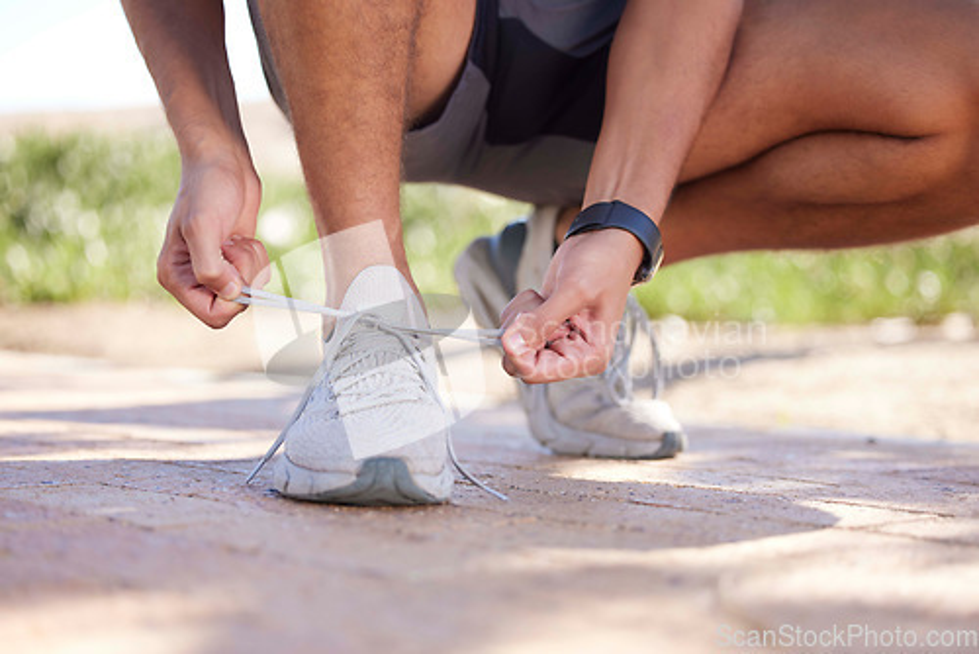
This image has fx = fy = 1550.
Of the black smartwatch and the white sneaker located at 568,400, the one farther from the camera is the white sneaker.
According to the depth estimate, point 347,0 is 0.887 meters from the camera.
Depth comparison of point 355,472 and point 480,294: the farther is point 480,294.
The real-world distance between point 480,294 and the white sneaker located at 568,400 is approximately 0.122 meters.
